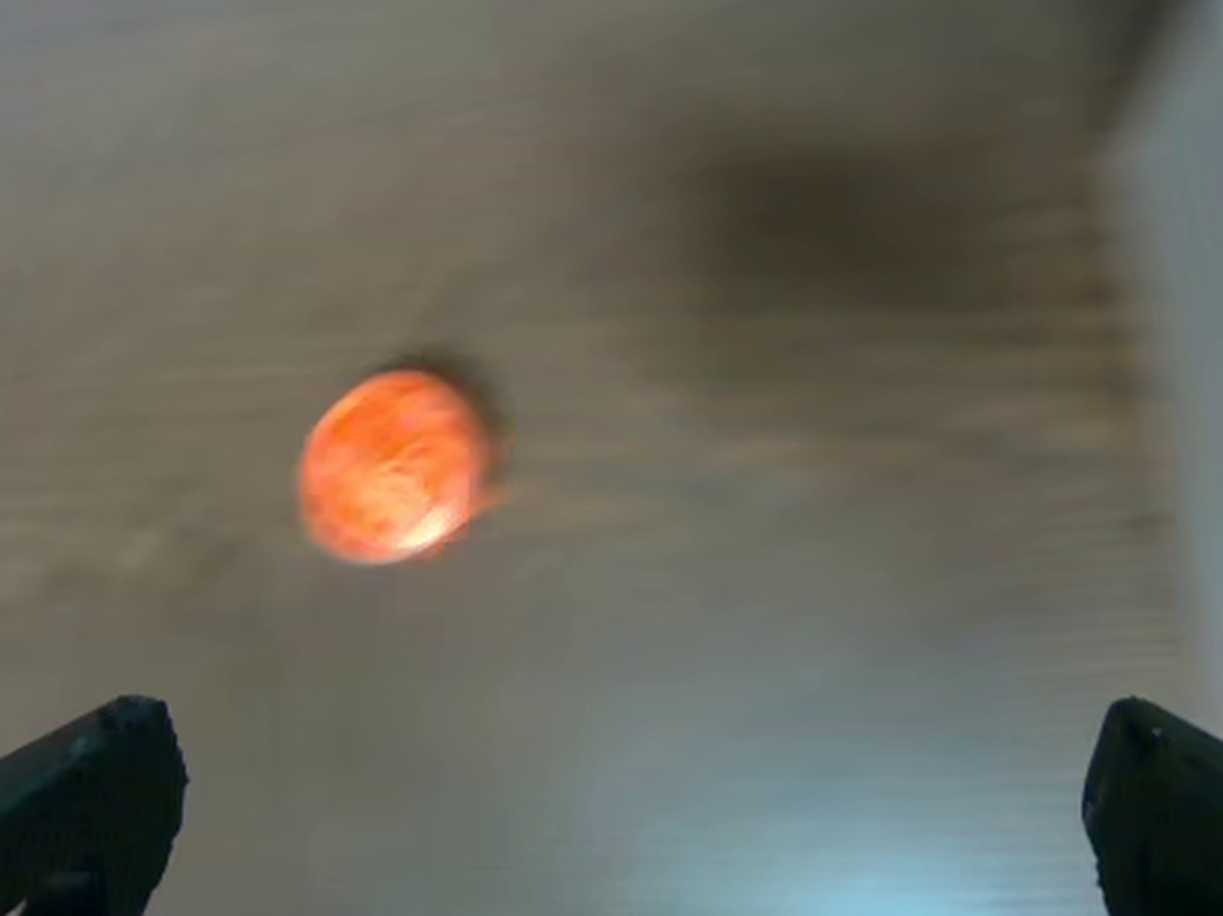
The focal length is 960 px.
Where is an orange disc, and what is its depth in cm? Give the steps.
Position in the image: (390, 475)
Edges: (319, 543), (465, 397)
Span in the image = √((465 - 319)² + (543 - 397)²) = 206 px
Real span ≈ 6.2 cm
Distance = focal length × real span / span in the image = 960 × 6.2 / 206 = 28.9 cm
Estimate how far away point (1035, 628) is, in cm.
25.2
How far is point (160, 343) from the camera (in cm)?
33.5
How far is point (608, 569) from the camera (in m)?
0.282
